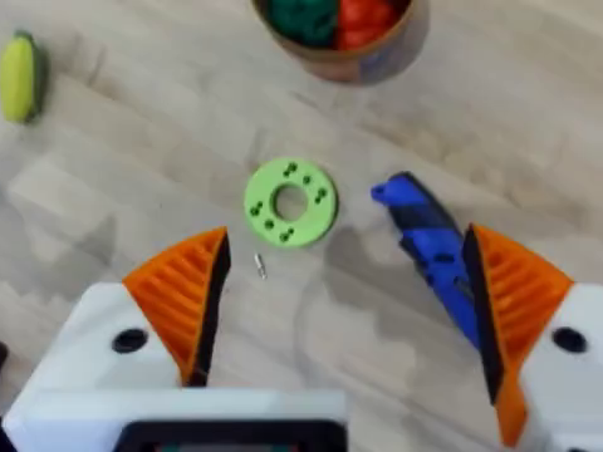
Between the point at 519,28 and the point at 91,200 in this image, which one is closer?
the point at 519,28

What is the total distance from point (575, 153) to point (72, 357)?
443 millimetres

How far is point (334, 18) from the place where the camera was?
0.395 metres

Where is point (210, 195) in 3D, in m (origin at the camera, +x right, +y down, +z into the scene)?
(-0.092, -0.032, 0.478)

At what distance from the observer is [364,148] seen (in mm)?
451

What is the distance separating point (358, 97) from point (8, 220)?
0.394 m

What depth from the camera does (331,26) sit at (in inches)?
15.73

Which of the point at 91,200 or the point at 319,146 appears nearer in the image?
the point at 319,146

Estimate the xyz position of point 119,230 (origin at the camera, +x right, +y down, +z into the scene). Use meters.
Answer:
(-0.188, 0.004, 0.495)

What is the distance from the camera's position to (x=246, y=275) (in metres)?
0.472

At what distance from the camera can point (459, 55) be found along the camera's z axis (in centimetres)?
43.7

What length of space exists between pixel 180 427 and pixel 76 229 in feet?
1.477

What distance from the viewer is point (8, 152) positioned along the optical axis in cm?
51.6

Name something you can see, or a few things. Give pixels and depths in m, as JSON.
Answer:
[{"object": "blue screwdriver", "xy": [434, 245], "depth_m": 0.402}, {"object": "tiny screw", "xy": [260, 266], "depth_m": 0.468}, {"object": "lime-green disc", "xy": [292, 202], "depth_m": 0.462}, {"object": "yellow vegetable", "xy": [18, 75], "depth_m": 0.480}, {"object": "orange-brown bucket", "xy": [339, 39], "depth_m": 0.408}]

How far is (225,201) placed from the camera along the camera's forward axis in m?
0.475

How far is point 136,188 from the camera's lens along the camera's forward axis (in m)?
0.492

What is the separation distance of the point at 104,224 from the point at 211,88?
180 mm

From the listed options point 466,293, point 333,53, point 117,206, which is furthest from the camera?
point 117,206
